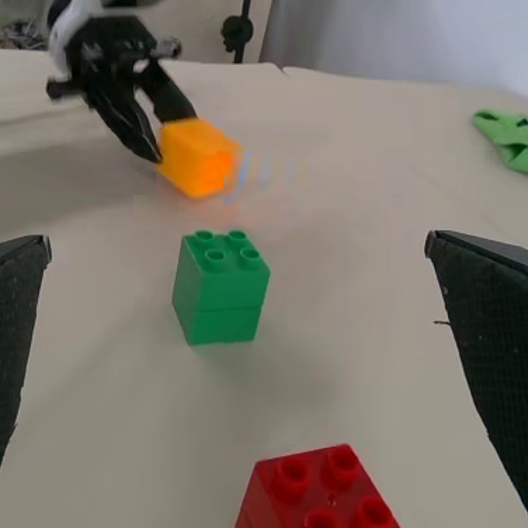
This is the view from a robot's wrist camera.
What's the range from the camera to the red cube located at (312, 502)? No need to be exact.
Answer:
0.14 meters
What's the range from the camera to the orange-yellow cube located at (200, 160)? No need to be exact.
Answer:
0.34 meters
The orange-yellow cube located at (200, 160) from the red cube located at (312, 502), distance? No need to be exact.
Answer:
0.22 meters
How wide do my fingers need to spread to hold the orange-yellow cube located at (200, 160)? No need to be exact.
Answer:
0.05 meters
